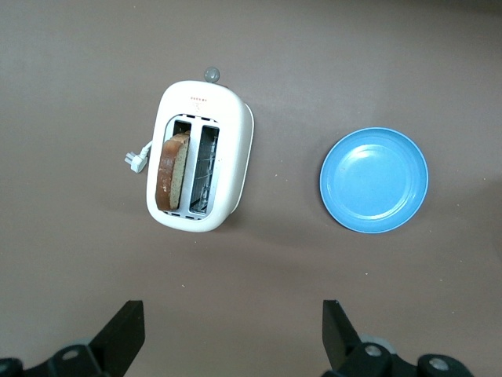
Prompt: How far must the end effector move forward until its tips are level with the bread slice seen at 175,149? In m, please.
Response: Roughly 0.237 m.

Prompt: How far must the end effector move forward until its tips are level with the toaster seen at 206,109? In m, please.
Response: Roughly 0.280 m.

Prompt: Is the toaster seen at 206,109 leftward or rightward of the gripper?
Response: Left, as far as I can tell.

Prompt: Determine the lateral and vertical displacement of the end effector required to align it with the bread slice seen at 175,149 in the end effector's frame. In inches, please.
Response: Go 3.6 in to the left and 3.8 in up.

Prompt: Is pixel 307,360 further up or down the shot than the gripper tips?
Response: In the shot, pixel 307,360 appears further down.

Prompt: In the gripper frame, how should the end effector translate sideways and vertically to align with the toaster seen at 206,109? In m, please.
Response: The sideways and vertical offset from the gripper's axis to the toaster seen at 206,109 is 0.057 m to the left and 0.155 m up.

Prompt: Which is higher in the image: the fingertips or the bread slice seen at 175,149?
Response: In the image, the bread slice seen at 175,149 appears higher than the fingertips.

